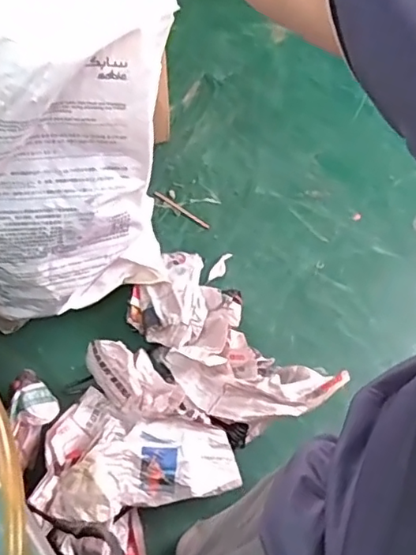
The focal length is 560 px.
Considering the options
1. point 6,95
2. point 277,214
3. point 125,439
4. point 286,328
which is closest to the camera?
point 6,95

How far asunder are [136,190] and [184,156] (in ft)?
1.747

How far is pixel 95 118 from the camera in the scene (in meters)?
0.783

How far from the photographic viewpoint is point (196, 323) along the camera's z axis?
1099 mm

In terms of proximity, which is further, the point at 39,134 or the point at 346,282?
the point at 346,282

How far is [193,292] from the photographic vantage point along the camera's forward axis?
111.5 cm

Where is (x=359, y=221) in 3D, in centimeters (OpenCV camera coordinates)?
(35.3, -13.1, 133.3)

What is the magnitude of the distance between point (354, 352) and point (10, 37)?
0.871 meters

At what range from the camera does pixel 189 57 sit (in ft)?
4.869

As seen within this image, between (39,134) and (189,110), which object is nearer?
(39,134)

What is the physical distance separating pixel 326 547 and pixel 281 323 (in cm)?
80.9

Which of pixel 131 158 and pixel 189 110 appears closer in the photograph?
pixel 131 158

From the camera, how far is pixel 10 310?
983 mm

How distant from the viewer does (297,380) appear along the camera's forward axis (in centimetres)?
103.9

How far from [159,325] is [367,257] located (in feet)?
1.699

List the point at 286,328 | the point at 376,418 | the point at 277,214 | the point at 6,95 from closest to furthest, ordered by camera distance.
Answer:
the point at 376,418 → the point at 6,95 → the point at 286,328 → the point at 277,214

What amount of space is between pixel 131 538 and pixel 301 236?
735 mm

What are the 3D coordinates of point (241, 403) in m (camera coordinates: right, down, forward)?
(0.059, 0.228, 1.024)

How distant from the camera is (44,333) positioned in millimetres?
1154

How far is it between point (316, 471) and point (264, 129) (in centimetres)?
115.2

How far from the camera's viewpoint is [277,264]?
1.270 meters

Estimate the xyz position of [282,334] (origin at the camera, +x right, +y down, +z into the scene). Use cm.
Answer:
(15.5, 12.0, 119.1)

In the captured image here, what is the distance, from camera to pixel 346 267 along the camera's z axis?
4.207ft
